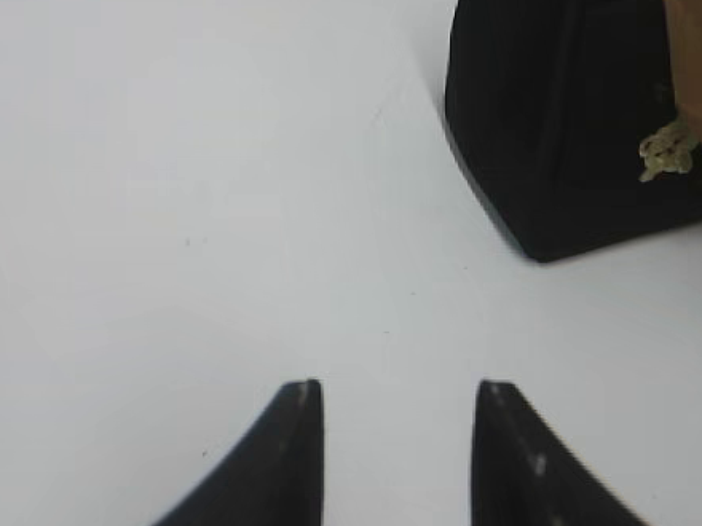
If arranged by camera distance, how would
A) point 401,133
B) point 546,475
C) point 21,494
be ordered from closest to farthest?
point 546,475, point 21,494, point 401,133

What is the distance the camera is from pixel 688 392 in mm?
357

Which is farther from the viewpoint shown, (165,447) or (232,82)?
(232,82)

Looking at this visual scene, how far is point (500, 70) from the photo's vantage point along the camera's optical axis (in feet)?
1.260

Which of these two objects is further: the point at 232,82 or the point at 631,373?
the point at 232,82

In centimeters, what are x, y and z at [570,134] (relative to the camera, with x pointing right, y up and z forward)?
(10.0, 5.9, 35.4)

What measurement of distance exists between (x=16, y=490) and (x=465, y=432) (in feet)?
0.640

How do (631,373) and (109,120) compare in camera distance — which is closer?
(631,373)

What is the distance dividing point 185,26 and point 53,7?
109 mm

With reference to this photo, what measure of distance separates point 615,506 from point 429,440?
27.2cm

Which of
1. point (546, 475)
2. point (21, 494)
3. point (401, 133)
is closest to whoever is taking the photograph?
point (546, 475)

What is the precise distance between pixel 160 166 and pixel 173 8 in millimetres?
174

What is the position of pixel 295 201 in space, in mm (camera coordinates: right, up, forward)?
(-32, 35, 451)

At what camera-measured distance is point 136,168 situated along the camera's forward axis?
0.477 meters

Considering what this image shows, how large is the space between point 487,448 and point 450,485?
24.7 centimetres

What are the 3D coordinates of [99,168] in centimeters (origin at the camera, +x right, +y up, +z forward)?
(-15.1, 5.7, 47.8)

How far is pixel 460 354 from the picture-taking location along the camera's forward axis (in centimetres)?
37.8

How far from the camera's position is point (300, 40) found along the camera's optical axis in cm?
55.3

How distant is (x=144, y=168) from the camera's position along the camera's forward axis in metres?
0.476

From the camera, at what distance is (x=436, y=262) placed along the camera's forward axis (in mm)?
415

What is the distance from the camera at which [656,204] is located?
1.300ft

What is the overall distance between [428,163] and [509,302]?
11.0cm

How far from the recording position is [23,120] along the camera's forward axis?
20.14 inches
